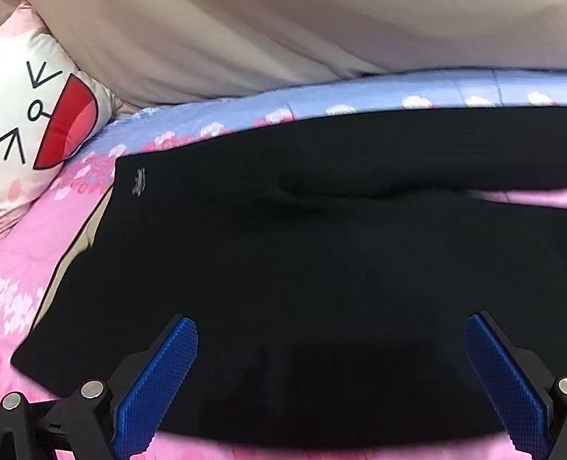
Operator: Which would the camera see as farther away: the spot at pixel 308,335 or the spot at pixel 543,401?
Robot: spot at pixel 308,335
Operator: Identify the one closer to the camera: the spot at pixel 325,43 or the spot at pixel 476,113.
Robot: spot at pixel 476,113
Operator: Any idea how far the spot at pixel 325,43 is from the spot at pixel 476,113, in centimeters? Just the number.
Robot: 24.3
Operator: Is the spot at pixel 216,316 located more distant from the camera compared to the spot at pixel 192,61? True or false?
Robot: false
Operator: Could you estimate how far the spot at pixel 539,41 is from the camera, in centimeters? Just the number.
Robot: 31.5
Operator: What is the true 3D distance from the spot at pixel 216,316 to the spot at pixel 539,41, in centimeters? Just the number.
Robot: 53.1
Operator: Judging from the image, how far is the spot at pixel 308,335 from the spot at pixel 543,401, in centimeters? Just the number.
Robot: 16.7
